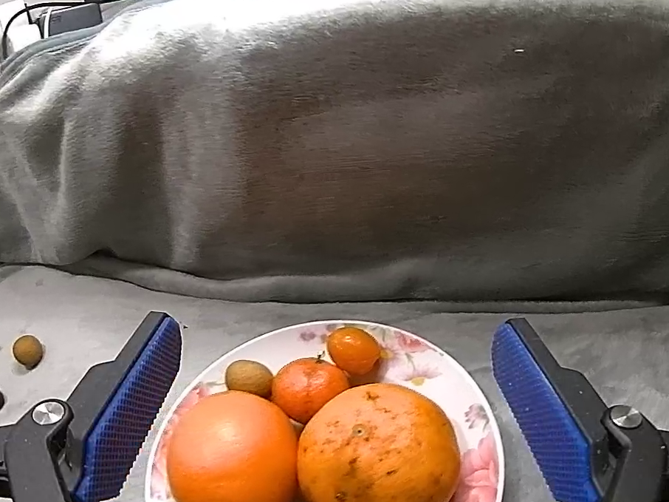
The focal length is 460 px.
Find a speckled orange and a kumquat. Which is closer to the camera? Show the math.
Speckled orange: at (379, 461), depth ≈ 15.6 cm
Kumquat: at (353, 350), depth ≈ 22.8 cm
Compare the depths: 15.6 < 22.8
Answer: speckled orange
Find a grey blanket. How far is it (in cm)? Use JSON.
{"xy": [663, 398], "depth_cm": 18.4}
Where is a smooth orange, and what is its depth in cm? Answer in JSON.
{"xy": [232, 465], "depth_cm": 16.6}
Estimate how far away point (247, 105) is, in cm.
23.3
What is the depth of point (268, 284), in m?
0.33
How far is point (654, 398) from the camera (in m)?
0.19
